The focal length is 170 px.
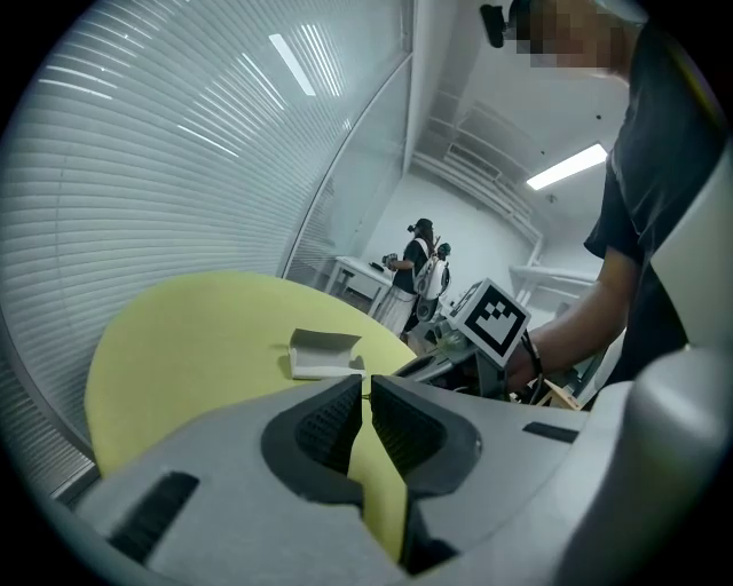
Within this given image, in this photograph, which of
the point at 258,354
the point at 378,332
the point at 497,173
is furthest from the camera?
the point at 497,173

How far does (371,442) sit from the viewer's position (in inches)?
8.79

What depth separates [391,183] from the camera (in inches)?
90.57

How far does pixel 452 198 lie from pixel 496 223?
95.6cm

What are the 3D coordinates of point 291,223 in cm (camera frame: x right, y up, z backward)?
(-38.4, 34.7, -81.3)

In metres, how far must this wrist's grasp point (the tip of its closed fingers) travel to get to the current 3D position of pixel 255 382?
0.236

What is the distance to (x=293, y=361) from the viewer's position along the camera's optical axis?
287 mm

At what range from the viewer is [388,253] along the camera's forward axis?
295.4 cm

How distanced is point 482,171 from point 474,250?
1.345m

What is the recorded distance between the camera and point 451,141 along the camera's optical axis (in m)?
2.091

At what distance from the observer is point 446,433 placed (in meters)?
0.046

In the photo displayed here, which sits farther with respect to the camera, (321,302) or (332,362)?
(321,302)

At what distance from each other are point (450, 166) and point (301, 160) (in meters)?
2.729

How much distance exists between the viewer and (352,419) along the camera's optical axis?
86 mm

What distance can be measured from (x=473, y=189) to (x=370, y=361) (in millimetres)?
3217

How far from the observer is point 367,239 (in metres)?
2.730

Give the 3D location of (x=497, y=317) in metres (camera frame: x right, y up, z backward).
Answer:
(0.124, -0.025, -0.139)

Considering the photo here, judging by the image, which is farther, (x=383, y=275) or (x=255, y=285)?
(x=383, y=275)

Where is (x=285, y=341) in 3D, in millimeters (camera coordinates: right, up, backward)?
(-178, -112, -352)

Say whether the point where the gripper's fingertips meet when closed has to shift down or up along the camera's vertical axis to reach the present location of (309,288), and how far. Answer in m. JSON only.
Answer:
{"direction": "up", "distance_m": 0.063}

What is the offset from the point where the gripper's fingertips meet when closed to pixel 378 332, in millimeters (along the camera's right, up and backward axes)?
(37, -102, -524)

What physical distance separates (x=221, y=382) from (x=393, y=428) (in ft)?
0.859

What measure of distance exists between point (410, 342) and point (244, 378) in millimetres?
2707

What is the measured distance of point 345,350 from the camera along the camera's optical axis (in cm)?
40.1

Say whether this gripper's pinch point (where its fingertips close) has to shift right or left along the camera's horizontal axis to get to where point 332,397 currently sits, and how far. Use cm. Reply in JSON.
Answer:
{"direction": "left", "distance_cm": 2.4}

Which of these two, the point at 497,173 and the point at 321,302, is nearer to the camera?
the point at 321,302

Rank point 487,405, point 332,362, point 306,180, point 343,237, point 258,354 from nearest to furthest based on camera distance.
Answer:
point 487,405 < point 258,354 < point 332,362 < point 306,180 < point 343,237
